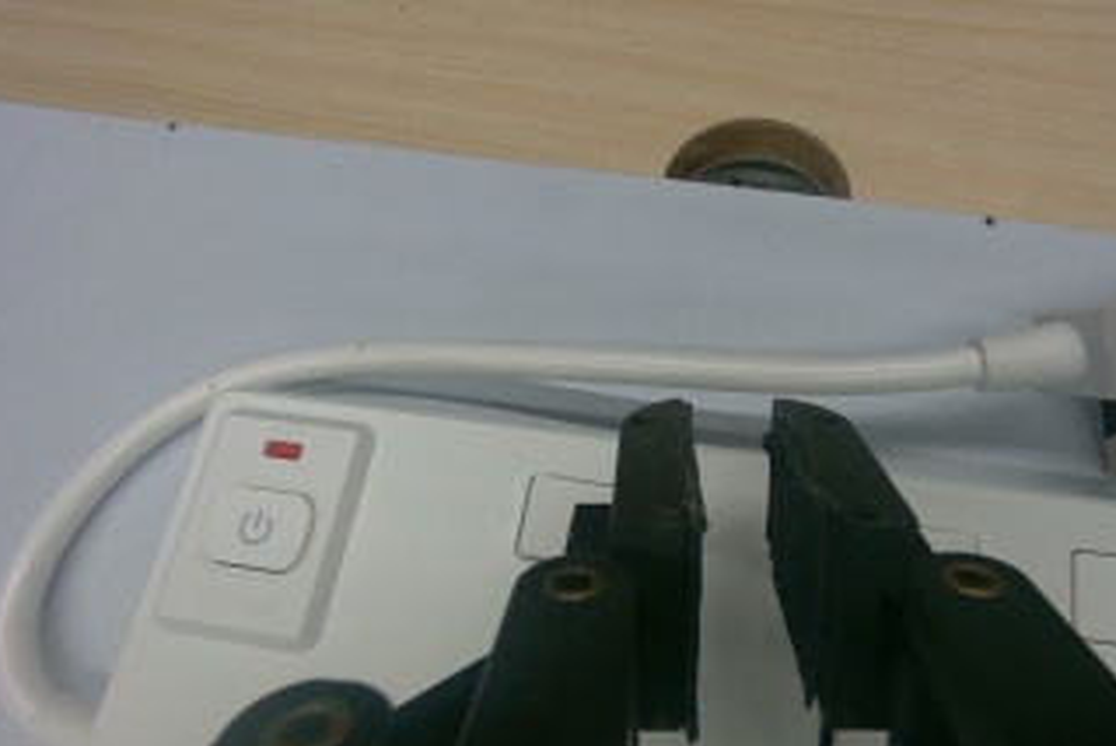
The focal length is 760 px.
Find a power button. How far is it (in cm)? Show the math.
Pixel: (253, 537)
Endpoints: (206, 520), (307, 537)
Size in pixels = √((307 - 206)² + (537 - 520)²) = 102 px
Real size ≈ 1.8 cm
Depth = focal length · real size / size in pixels = 760 · 1.8 / 102 = 13.4 cm
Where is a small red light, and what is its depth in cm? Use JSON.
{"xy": [285, 450], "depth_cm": 13.1}
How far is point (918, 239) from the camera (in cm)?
16.6
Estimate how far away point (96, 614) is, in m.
0.149
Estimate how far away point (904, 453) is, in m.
0.152
